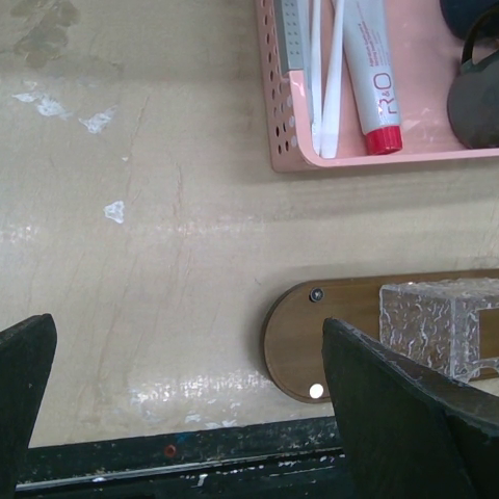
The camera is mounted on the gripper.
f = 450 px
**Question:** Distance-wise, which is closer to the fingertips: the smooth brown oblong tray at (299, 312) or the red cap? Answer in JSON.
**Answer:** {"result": "smooth brown oblong tray"}

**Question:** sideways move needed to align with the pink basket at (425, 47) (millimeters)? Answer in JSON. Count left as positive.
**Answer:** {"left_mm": -209}

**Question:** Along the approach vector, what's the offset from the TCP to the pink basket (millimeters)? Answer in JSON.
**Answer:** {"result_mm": 338}

